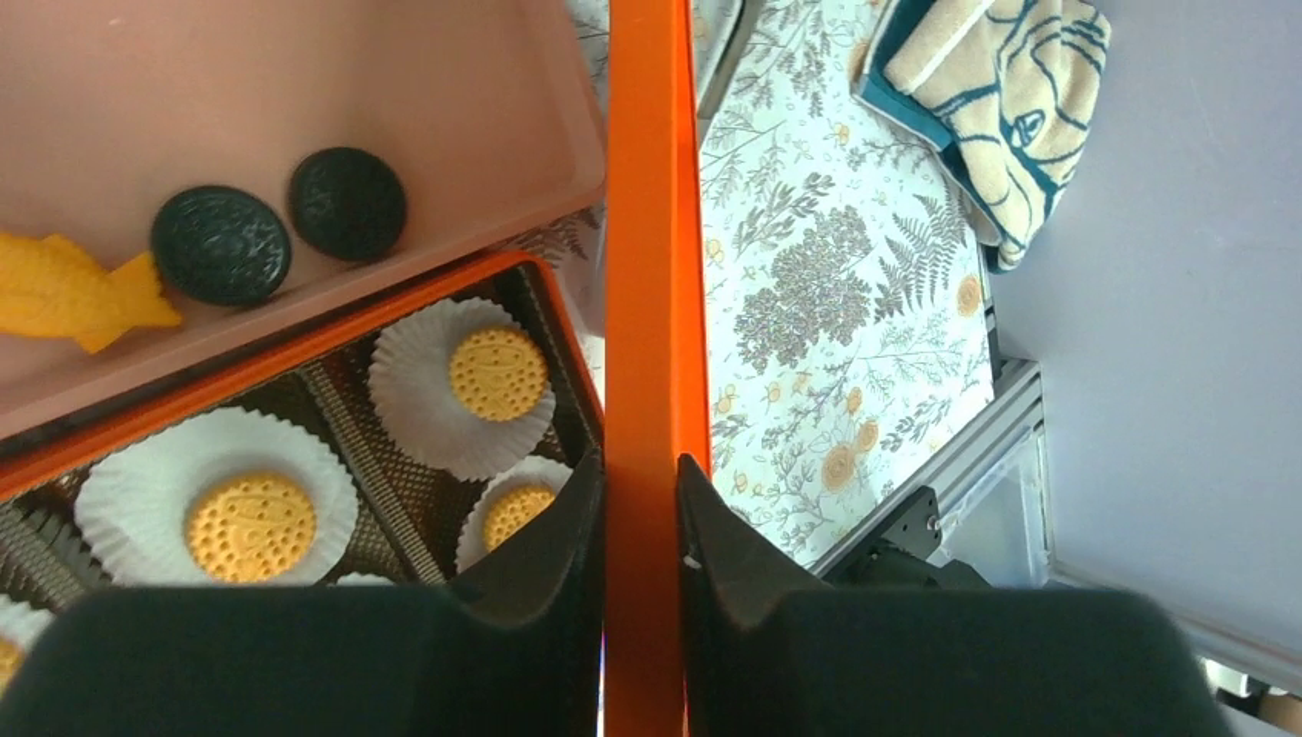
| the cookies aperture needed | 46 millimetres |
| the cookies depth | 325 millimetres |
| foreground pick, the orange lid vs the yellow fish-shaped biscuit | the orange lid |
